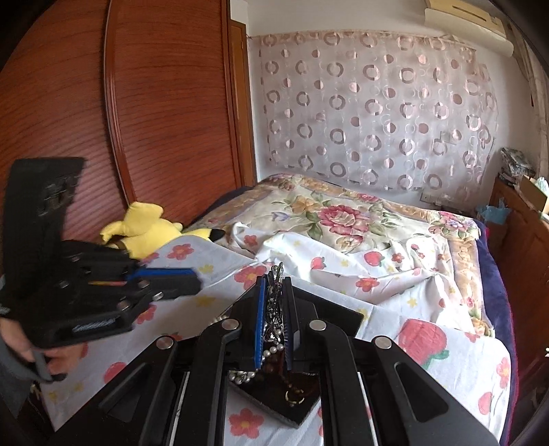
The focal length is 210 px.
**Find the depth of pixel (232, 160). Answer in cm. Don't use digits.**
One hundred twenty-three centimetres

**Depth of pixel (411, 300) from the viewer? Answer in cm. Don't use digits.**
Forty-three centimetres

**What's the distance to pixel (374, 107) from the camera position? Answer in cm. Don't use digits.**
One hundred forty-two centimetres

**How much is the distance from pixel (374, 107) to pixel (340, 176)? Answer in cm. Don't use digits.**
Seventy-four centimetres

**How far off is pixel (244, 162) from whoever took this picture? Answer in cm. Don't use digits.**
One hundred thirty-four centimetres

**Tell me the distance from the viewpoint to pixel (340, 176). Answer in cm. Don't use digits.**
One hundred ninety-one centimetres

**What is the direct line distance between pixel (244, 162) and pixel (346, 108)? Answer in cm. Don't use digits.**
One hundred six centimetres

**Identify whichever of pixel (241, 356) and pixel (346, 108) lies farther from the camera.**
Pixel (346, 108)

